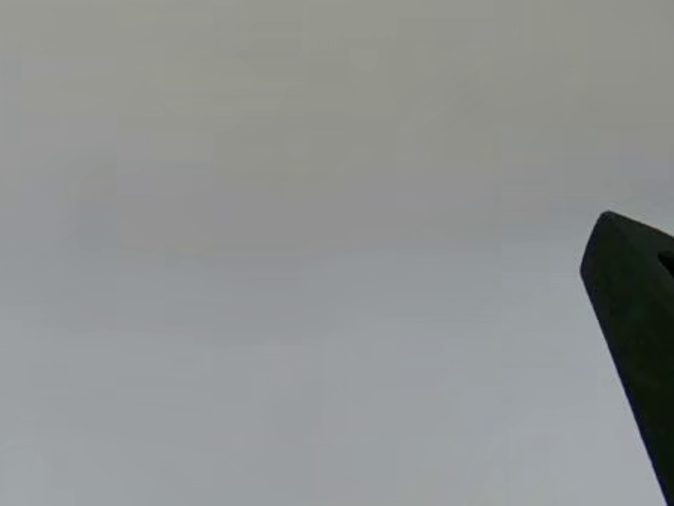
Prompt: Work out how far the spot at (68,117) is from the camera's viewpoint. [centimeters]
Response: 40.5 centimeters

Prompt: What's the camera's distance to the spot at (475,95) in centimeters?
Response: 46.3 centimeters

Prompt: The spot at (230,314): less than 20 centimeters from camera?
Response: no

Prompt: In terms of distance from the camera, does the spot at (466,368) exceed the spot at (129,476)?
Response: yes

